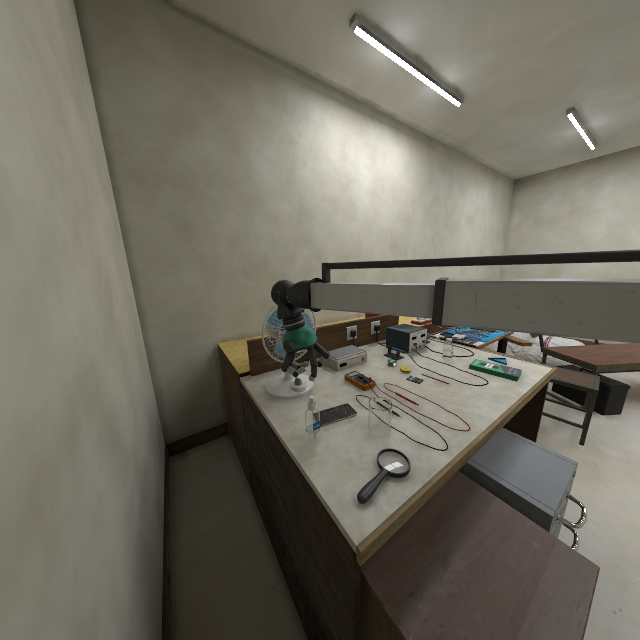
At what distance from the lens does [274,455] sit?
787 mm

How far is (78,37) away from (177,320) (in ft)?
4.344

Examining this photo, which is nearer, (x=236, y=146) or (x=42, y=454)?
(x=42, y=454)

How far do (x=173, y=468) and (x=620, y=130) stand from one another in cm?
522.6

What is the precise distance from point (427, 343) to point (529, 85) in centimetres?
223.2

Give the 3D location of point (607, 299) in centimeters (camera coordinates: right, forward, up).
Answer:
(35.8, 28.0, 2.5)

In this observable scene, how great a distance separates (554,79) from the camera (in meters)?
1.728

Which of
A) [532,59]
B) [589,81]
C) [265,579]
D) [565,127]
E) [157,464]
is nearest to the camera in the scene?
[265,579]

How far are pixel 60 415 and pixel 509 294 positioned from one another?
729mm

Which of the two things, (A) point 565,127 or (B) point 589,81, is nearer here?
(B) point 589,81

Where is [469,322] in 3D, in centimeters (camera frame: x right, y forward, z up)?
(24.1, 36.3, -0.4)

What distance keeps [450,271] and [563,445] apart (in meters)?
2.214

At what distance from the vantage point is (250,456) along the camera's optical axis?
1.154 m

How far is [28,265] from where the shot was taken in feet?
1.153

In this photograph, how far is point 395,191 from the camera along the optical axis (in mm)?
2299

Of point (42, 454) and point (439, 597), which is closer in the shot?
point (42, 454)

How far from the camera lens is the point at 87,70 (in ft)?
3.465

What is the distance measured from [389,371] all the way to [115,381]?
1064mm

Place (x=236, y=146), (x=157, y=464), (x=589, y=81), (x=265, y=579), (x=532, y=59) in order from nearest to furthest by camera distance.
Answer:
(x=265, y=579), (x=157, y=464), (x=236, y=146), (x=532, y=59), (x=589, y=81)

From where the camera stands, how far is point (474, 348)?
1400 millimetres

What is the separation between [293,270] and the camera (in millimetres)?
1822

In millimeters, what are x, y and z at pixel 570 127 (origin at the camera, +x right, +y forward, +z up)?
(2608, 2346, 2004)

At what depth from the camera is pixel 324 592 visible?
581 millimetres
